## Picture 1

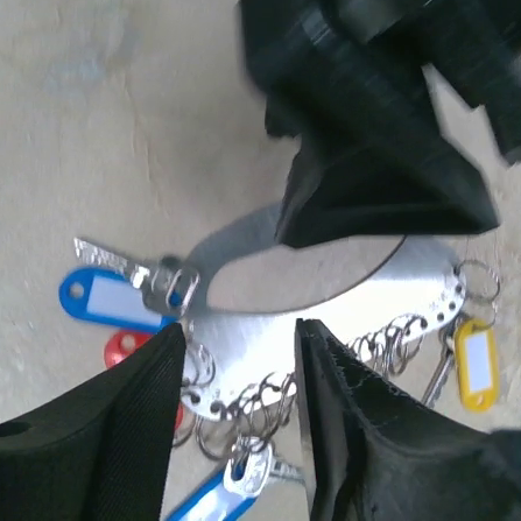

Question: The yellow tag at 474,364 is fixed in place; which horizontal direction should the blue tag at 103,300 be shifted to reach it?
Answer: right

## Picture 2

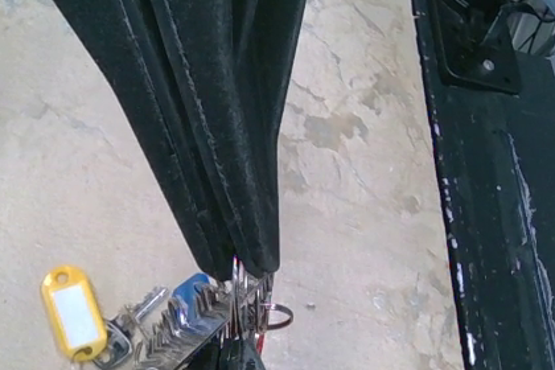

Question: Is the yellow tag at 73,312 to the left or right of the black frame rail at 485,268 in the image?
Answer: left

